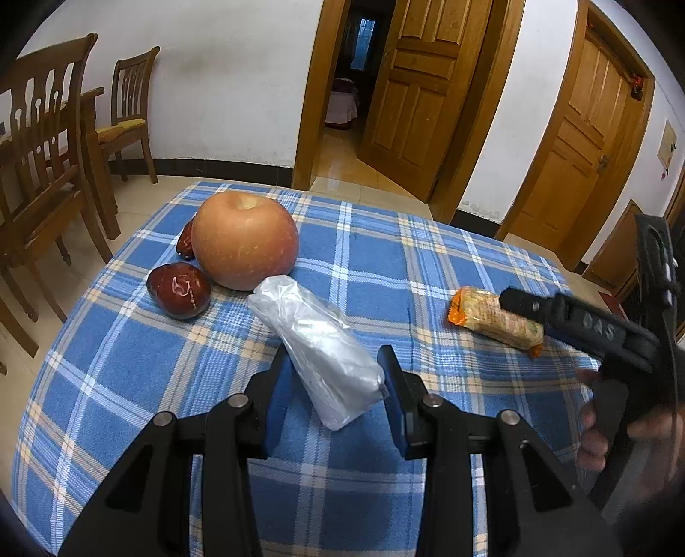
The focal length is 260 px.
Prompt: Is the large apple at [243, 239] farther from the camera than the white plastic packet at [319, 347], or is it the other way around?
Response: large apple

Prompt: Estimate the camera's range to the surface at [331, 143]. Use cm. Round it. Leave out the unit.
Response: 231

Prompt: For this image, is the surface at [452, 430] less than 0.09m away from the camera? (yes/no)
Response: Yes.

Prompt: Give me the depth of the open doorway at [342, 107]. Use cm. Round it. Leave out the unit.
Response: 260

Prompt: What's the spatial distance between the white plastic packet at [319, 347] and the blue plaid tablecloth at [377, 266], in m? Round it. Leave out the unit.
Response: 0.14

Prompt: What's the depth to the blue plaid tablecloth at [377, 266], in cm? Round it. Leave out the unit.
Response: 23

